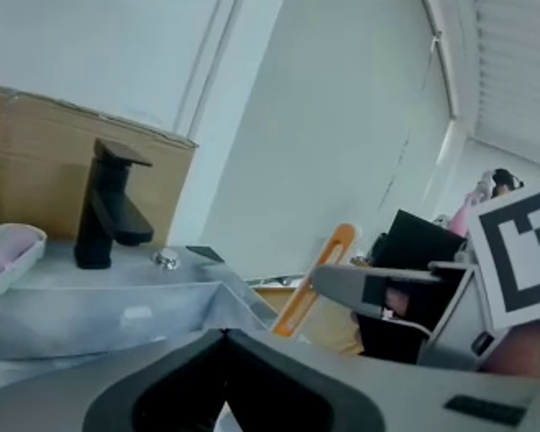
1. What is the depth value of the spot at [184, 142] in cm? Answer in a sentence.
In this image, the depth of the spot at [184, 142] is roughly 40.7 centimetres.
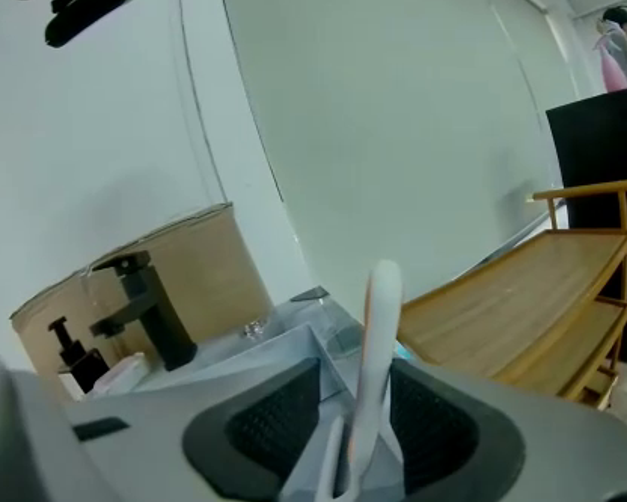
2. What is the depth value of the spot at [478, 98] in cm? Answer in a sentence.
In this image, the depth of the spot at [478, 98] is roughly 78.6 centimetres.
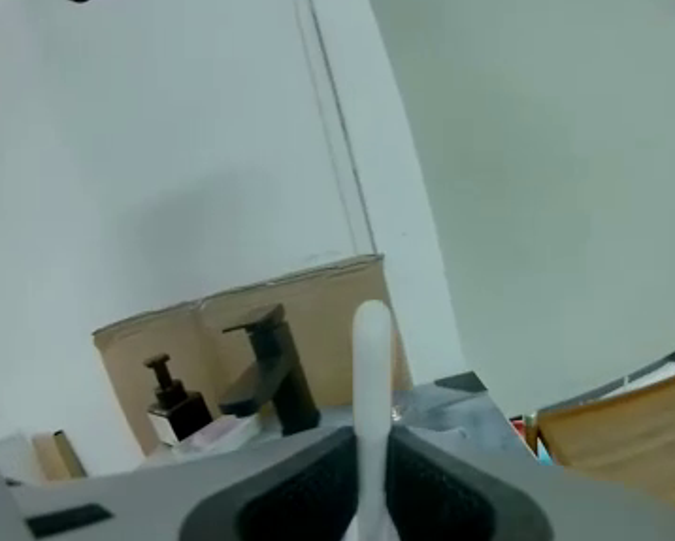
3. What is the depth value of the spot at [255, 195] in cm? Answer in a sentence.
In this image, the depth of the spot at [255, 195] is roughly 45.7 centimetres.
